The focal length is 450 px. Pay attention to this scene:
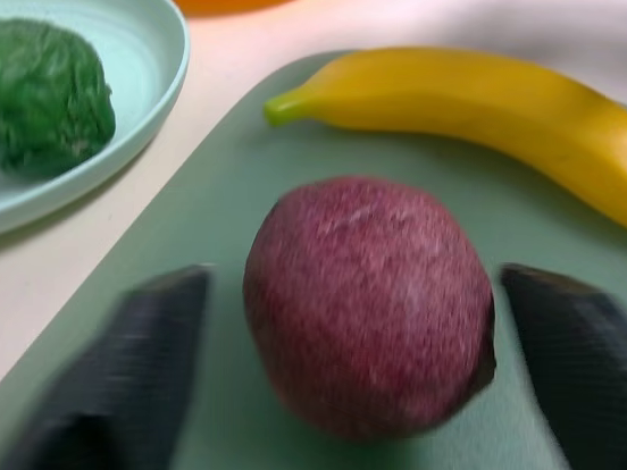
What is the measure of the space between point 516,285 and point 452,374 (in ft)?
0.09

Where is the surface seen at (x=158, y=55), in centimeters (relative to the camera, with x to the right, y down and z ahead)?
(-7.5, -8.7, 21.6)

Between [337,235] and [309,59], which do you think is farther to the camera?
[309,59]

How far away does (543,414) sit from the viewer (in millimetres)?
85

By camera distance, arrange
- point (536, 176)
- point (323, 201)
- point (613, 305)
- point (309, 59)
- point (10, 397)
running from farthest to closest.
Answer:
point (309, 59)
point (536, 176)
point (10, 397)
point (323, 201)
point (613, 305)

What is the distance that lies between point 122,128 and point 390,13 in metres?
0.17

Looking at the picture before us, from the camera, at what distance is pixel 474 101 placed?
0.539ft

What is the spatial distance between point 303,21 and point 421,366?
23.3 cm

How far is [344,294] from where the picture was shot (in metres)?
0.08

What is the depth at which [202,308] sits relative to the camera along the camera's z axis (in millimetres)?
98

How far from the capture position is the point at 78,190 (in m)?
0.15

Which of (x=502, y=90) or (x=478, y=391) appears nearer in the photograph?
(x=478, y=391)

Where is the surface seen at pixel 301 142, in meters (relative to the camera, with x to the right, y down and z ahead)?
(-0.005, -0.038, 0.184)

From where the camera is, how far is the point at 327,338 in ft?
0.27

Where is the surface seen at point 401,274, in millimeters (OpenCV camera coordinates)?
(16, 7, 82)

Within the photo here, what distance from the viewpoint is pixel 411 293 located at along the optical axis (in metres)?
0.08

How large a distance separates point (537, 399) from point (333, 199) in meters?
0.06

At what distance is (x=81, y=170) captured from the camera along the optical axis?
148 mm

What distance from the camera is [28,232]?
15.8cm

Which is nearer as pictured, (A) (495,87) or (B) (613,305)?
(B) (613,305)

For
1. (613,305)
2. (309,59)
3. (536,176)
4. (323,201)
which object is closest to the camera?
(613,305)

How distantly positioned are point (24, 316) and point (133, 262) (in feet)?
0.12

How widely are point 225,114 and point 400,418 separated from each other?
158 mm
